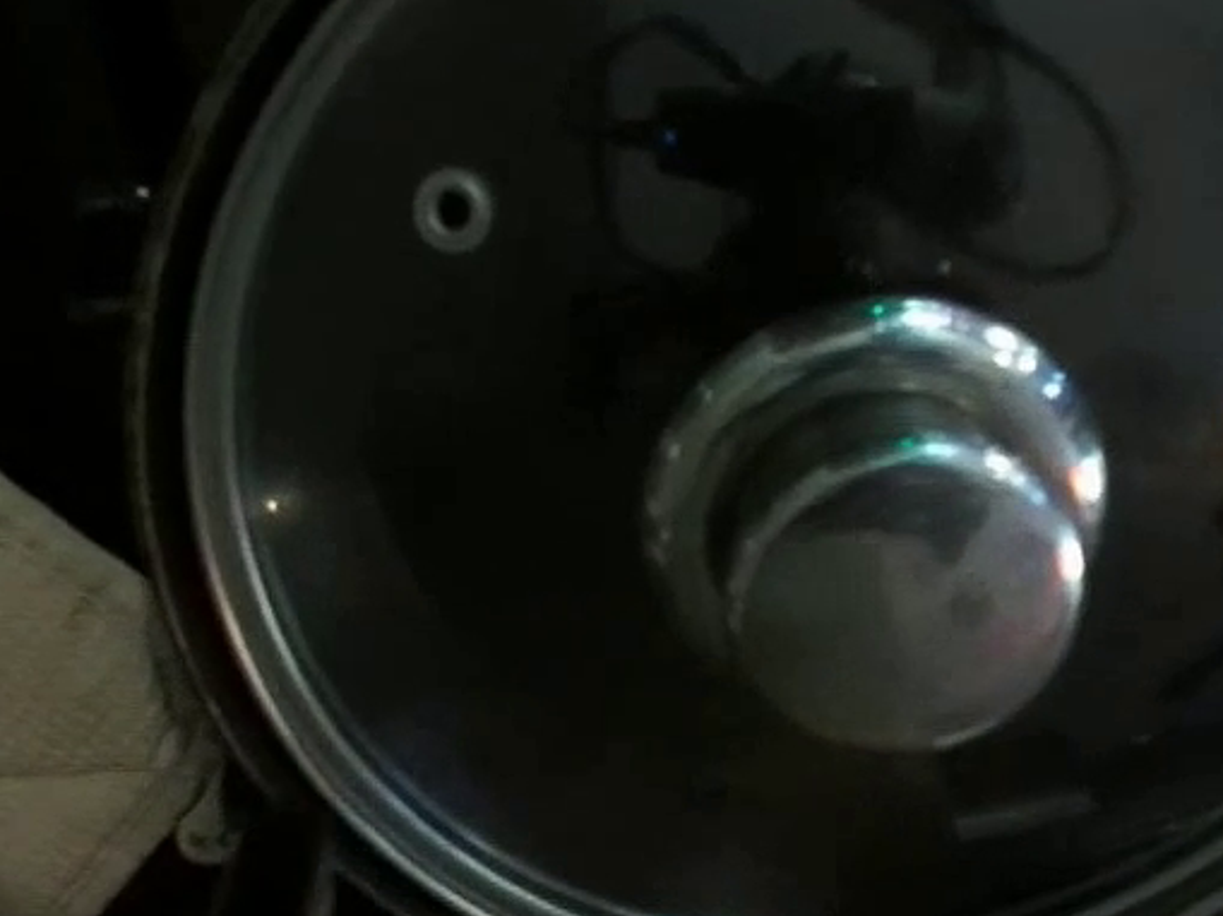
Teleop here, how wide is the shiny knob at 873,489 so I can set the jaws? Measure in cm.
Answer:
5.5
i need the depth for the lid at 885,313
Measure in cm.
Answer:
22.0
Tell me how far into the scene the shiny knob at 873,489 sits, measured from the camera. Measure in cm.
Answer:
19.9
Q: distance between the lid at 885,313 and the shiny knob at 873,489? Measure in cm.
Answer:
3.3
